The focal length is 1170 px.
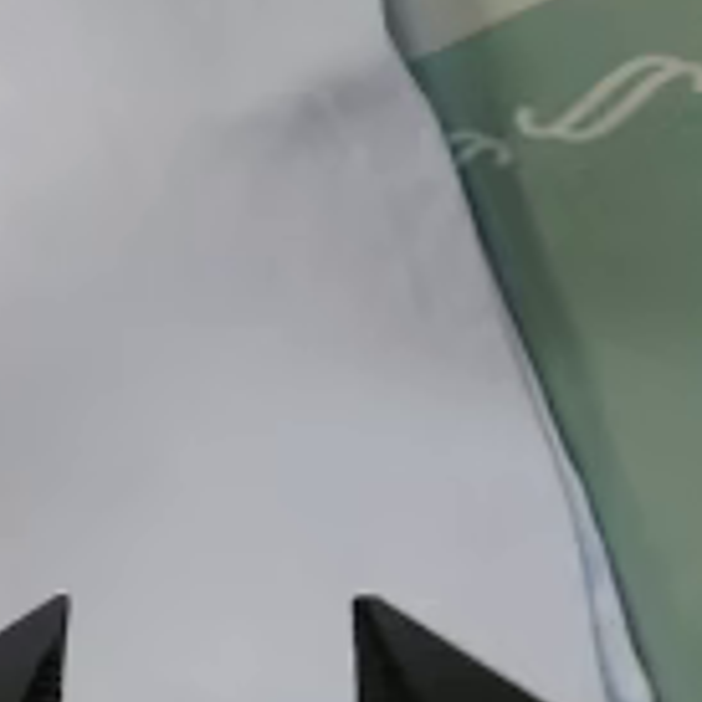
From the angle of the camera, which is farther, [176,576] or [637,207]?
[176,576]

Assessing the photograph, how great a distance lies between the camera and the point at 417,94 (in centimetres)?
22.1

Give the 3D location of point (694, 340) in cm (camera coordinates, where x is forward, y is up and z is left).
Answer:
(20.3, 0.1, -5.6)

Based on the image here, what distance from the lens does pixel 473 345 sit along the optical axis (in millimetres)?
227

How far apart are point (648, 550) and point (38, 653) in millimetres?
112

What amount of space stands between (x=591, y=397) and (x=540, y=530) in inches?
1.17

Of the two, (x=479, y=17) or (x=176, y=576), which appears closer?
(x=479, y=17)

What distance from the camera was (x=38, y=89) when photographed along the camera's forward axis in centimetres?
27.6

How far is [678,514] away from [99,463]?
14.7 centimetres

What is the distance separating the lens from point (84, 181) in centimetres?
27.5

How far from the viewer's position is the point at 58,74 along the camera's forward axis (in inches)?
10.67

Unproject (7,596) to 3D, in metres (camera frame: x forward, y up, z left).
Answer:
(0.335, -0.073, 0.101)

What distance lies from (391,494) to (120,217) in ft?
0.298

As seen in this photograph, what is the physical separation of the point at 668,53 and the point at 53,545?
8.00 inches

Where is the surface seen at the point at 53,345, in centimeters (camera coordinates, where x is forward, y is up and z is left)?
(29.6, 0.1, 7.6)

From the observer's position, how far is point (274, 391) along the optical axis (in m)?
0.257

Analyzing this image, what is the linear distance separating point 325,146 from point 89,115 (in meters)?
0.066

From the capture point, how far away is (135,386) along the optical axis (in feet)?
0.925

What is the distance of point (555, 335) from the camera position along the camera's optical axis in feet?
0.711

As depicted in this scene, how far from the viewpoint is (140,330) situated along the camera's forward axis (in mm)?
276
